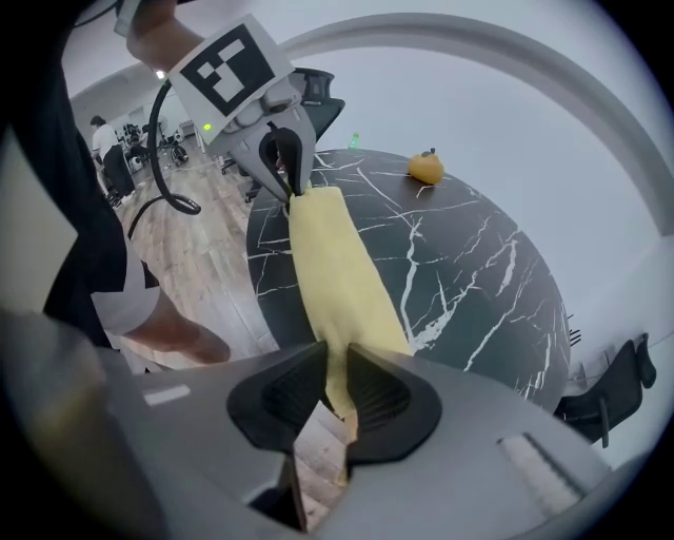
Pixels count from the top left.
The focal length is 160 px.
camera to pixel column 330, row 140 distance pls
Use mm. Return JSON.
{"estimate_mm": 871}
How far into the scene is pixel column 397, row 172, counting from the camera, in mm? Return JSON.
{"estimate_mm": 372}
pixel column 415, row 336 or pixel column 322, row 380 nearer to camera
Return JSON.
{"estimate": "pixel column 322, row 380"}
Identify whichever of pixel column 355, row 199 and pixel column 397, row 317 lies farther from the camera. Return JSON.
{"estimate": "pixel column 355, row 199"}
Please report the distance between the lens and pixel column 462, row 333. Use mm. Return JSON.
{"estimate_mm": 128}
